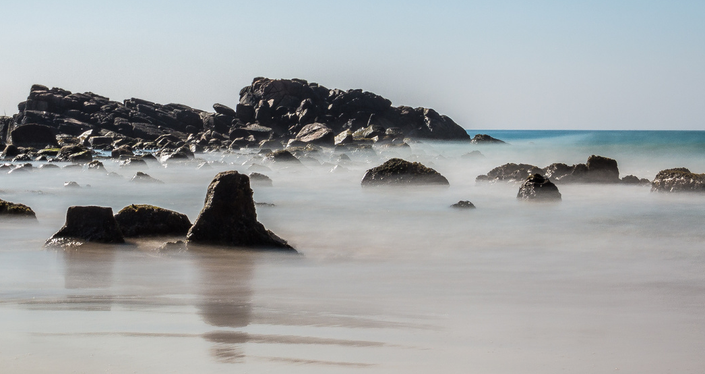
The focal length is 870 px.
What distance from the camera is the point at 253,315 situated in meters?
5.69

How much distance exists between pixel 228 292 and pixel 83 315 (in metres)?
1.43

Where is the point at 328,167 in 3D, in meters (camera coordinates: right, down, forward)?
(-0.96, -0.75, 35.00)

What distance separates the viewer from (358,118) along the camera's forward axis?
72.6 m

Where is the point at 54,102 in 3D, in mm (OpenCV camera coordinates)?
(-25240, -7030, 74771)

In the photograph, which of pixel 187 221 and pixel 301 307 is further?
pixel 187 221

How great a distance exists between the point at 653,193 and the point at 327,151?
109 feet

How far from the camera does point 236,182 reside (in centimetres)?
971

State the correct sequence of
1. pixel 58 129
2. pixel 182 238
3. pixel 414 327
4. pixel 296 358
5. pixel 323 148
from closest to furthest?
1. pixel 296 358
2. pixel 414 327
3. pixel 182 238
4. pixel 323 148
5. pixel 58 129

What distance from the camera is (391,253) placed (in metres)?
9.84

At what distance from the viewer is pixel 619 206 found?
642 inches

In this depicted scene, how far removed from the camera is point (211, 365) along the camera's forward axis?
13.6 ft

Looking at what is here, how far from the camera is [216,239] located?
375 inches

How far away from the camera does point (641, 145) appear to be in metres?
58.7

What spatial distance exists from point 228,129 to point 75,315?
69747 millimetres

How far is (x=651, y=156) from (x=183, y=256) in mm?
40356

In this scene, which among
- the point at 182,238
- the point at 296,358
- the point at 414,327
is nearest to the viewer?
the point at 296,358

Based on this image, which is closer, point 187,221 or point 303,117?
point 187,221

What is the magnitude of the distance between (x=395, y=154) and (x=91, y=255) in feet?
134

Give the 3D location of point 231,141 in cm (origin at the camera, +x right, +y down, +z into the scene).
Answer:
(-904, -336, 6554)

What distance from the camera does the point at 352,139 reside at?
6047 centimetres

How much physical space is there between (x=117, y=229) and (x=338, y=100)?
6501 centimetres

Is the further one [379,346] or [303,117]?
[303,117]
